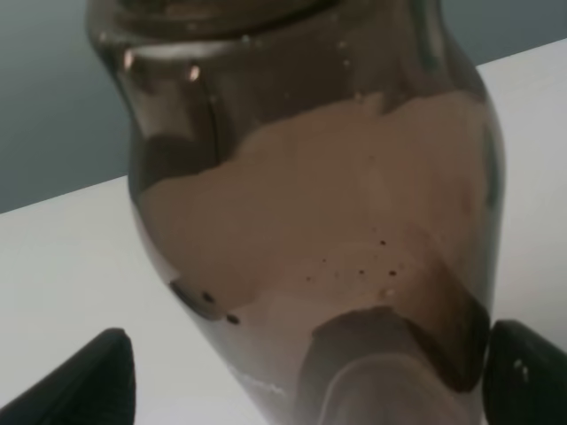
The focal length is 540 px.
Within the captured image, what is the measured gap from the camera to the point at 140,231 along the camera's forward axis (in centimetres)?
30.3

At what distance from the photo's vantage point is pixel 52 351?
0.260 meters

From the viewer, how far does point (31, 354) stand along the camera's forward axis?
0.262 m

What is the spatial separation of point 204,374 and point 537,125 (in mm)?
214

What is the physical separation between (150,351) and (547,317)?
0.561ft

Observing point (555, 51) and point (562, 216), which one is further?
point (555, 51)

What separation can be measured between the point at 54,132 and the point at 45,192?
7.4 cm

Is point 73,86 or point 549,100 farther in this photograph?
point 73,86

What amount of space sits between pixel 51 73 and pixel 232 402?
13.36 inches

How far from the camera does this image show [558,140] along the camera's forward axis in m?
0.281

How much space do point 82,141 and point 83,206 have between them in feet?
0.617

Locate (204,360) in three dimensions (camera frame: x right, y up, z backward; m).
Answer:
(-0.035, -0.066, -0.239)

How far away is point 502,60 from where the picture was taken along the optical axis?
1.101 feet

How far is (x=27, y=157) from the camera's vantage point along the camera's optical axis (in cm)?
49.7

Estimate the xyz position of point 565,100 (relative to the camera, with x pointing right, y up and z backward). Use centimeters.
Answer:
(15.6, 6.1, -30.0)

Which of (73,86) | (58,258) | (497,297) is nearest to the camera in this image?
(497,297)

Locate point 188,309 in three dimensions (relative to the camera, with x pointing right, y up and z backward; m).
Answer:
(-0.045, -0.048, -0.259)

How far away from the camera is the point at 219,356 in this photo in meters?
0.238

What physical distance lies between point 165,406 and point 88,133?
331 millimetres

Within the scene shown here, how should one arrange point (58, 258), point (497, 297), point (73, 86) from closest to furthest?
point (497, 297) < point (58, 258) < point (73, 86)

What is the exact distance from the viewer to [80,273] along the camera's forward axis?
0.959ft

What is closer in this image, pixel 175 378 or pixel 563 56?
pixel 175 378

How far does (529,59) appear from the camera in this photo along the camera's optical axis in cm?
33.0
